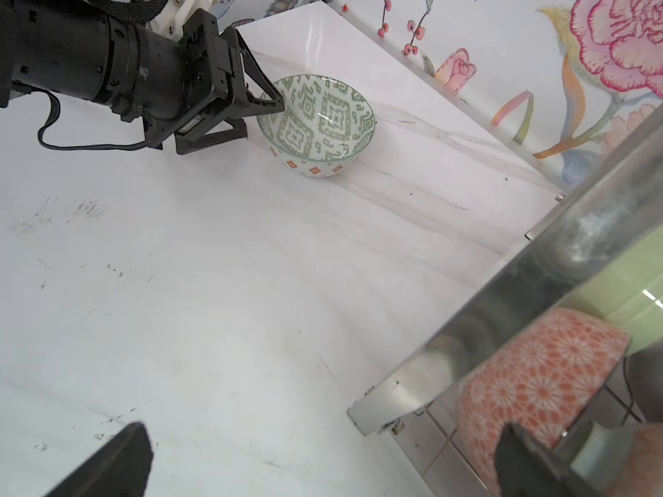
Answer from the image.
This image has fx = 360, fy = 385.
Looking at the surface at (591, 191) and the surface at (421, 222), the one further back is the surface at (421, 222).
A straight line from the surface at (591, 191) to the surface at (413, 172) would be 0.304m long.
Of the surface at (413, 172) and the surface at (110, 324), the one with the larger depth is the surface at (413, 172).
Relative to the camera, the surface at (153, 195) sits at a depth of 0.339m.
